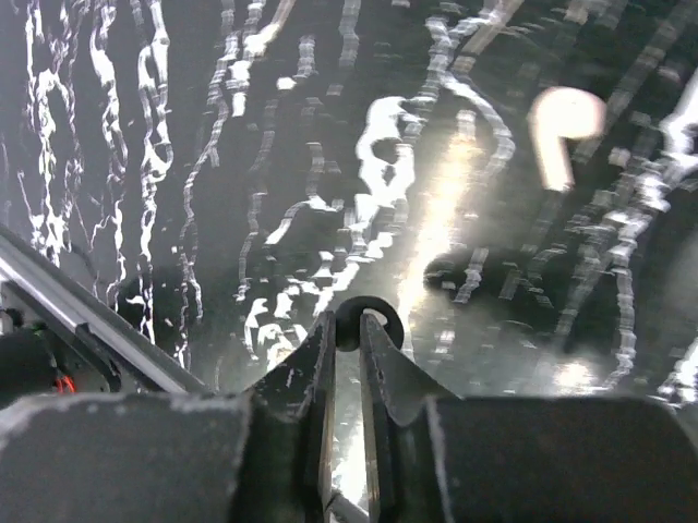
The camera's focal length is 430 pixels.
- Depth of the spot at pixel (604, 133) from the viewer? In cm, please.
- The camera is 13.7 centimeters from the spot at pixel (604, 133).
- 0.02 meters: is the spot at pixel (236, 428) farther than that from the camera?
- yep
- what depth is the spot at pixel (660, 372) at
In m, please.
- Roughly 0.142 meters from the viewpoint.
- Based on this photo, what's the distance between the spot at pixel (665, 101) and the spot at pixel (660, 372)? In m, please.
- Roughly 0.087 meters.
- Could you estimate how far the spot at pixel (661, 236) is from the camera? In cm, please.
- Somewhere near 13.4 centimeters.
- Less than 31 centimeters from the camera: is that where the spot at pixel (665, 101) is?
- yep
